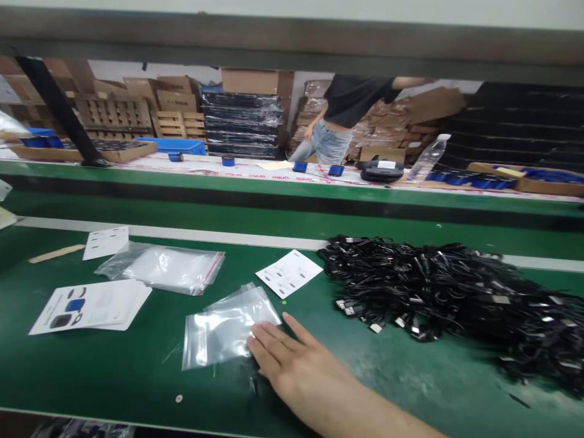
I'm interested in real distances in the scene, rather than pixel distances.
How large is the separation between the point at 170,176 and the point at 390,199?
31.51 inches

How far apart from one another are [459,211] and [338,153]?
40.53 inches

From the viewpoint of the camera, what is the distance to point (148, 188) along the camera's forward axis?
0.560 meters

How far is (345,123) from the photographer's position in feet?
3.699

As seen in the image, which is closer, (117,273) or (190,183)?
(117,273)

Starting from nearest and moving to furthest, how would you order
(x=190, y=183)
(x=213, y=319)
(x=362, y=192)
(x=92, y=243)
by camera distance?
(x=213, y=319) < (x=92, y=243) < (x=190, y=183) < (x=362, y=192)

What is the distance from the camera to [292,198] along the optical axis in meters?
0.611

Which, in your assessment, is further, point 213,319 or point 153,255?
point 153,255

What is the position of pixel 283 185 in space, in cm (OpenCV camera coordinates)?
(-3.2, -16.7, 71.3)

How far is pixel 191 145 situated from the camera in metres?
1.333

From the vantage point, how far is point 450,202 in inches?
28.76

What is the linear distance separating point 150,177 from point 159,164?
21.7 cm

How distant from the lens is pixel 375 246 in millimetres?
404

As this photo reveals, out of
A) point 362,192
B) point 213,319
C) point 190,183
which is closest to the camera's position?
point 213,319

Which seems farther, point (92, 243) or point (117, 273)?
point (92, 243)

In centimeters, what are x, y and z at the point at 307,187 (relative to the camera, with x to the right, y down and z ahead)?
(5.6, -15.6, 72.2)

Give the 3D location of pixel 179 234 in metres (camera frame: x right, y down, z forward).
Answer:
(-0.248, 0.047, 0.394)

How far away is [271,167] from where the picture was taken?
34.91 inches

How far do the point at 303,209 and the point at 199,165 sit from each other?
1.913 ft

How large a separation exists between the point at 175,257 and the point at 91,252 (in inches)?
6.96

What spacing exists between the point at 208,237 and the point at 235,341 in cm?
25.0

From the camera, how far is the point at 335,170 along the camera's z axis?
0.853m

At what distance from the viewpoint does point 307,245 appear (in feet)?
1.381
